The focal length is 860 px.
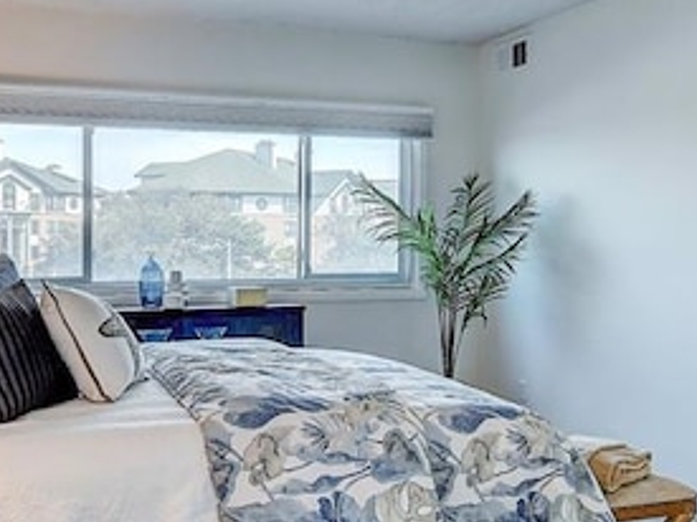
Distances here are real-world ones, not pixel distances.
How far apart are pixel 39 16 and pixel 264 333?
209 cm

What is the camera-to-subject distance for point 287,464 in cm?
210

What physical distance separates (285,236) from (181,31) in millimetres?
1349

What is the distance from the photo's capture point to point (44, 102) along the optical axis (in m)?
4.44

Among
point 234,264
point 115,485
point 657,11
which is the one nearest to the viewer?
point 115,485

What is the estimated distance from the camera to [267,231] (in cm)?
515

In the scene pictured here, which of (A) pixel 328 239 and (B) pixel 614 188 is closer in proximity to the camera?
(B) pixel 614 188

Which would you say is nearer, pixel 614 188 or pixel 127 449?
pixel 127 449

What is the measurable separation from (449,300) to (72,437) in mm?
3253

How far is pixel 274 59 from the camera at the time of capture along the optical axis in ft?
16.3

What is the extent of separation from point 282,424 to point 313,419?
0.08 m

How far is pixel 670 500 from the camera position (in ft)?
8.40

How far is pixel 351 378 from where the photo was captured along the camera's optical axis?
2627mm

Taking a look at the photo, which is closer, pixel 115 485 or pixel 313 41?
pixel 115 485

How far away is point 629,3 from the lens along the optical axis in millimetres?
4261

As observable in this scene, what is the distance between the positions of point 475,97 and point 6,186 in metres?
2.90

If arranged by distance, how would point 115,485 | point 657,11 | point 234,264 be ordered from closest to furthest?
point 115,485 < point 657,11 < point 234,264

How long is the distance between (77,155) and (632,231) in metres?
2.94

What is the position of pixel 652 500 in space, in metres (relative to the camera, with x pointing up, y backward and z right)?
(-0.68, -2.54, 0.86)

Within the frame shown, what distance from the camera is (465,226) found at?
5351mm

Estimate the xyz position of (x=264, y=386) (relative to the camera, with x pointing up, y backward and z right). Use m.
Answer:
(-0.35, -2.40, -0.24)

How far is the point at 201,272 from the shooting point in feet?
16.3

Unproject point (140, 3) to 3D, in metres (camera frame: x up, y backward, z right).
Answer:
(1.34, -4.37, -1.09)
